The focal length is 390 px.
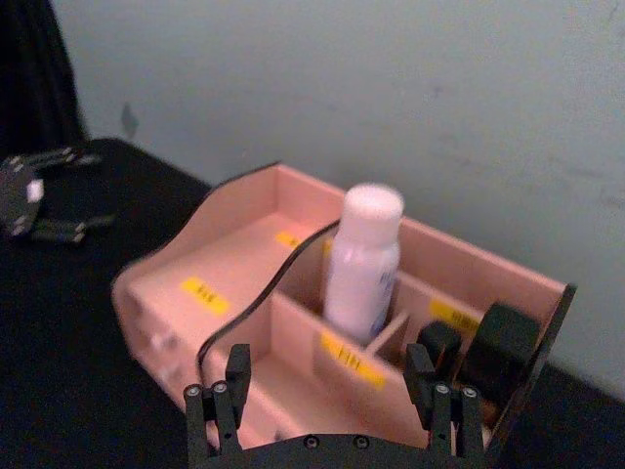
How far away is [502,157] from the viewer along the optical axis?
0.336 meters

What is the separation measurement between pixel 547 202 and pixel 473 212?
0.065 m

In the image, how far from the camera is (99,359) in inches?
13.62

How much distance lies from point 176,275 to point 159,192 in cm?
33.6

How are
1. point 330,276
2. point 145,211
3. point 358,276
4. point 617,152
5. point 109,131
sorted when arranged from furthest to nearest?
point 109,131 → point 145,211 → point 617,152 → point 330,276 → point 358,276

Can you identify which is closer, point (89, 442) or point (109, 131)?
point (89, 442)

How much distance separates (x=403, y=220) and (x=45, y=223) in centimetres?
29.4

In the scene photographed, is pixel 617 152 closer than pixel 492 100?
Yes

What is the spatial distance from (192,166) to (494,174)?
499mm

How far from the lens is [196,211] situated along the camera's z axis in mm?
337

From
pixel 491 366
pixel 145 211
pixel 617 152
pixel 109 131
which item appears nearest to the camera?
pixel 491 366

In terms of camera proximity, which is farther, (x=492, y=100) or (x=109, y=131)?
(x=109, y=131)

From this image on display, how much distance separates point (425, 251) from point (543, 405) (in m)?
0.175

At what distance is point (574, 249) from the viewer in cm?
32.7

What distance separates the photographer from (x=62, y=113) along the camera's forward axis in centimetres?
84.6

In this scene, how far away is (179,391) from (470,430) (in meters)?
0.261

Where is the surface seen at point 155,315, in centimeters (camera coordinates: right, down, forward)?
(-11.5, 6.0, 28.7)

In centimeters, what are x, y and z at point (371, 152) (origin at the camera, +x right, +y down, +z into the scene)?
(6.8, -9.0, 42.2)

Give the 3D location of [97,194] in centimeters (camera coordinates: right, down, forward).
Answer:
(-33.3, -6.2, 59.9)

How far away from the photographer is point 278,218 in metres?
0.409

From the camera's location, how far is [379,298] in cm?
24.3

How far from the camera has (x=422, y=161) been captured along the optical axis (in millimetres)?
387

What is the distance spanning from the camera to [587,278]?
0.330 meters
